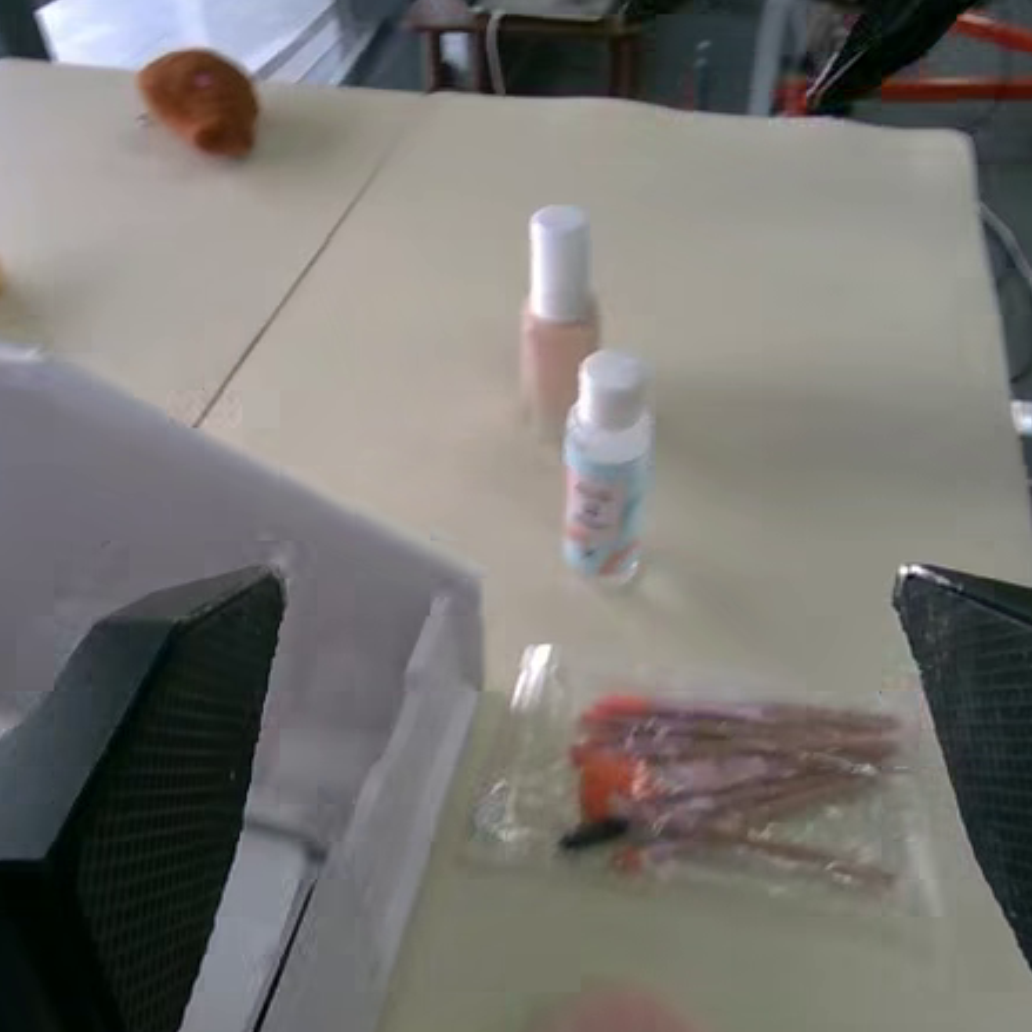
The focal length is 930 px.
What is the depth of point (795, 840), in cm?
29.8
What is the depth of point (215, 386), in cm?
47.9
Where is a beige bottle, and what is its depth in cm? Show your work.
Pixel: (560, 320)
Edges: (554, 438), (567, 206)
Size in the image = sqrt((567 - 554)^2 + (438 - 206)^2) = 232 px
Real size: about 10.5 cm
Distance = focal length * real size / size in the image = 930 * 10.5 / 232 = 42.1 cm
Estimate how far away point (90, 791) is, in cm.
6.0
